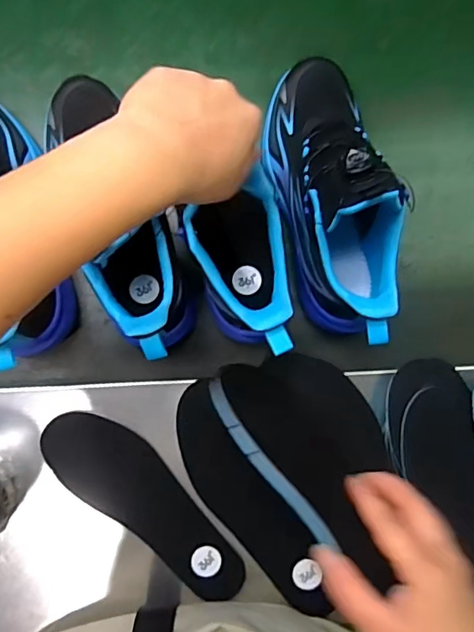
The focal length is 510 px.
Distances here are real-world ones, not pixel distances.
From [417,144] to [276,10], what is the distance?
19.5cm

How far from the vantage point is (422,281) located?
517 millimetres

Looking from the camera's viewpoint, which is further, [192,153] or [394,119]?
[394,119]

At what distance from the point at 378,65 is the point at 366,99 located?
0.113 feet

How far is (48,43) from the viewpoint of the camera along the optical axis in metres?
0.499

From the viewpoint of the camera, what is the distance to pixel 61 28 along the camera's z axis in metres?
0.499

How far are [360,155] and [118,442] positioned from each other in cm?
32.7

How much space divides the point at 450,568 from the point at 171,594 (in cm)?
29.2

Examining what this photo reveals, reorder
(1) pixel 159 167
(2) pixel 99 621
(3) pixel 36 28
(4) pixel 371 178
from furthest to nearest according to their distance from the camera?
(3) pixel 36 28, (2) pixel 99 621, (4) pixel 371 178, (1) pixel 159 167

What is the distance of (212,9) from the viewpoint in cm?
50.9

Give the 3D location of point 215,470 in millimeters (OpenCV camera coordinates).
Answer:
(-20, 143, 468)

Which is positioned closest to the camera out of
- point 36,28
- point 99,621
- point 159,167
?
point 159,167

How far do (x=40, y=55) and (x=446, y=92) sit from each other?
0.408 meters

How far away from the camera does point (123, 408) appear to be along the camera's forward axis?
0.638 meters

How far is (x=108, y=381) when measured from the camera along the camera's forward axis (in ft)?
1.626

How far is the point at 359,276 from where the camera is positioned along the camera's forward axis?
0.486 m

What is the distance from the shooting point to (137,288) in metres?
0.463

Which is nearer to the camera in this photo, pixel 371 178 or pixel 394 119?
pixel 371 178

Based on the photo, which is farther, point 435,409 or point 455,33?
point 455,33

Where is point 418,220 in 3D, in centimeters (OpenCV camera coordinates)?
(18.8, -9.8, 52.2)

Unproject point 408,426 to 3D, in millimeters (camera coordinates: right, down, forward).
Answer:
(154, 99, 453)

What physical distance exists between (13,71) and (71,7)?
0.277 feet

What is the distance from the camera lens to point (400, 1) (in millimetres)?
512
